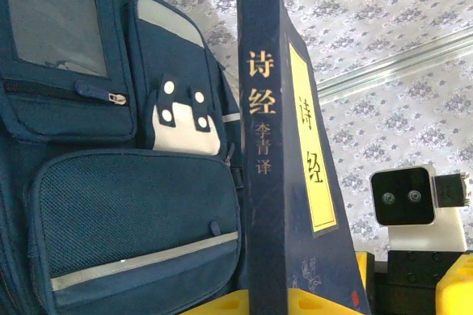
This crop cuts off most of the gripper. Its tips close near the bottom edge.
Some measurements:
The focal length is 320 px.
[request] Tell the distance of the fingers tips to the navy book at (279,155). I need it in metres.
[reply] 0.050 metres
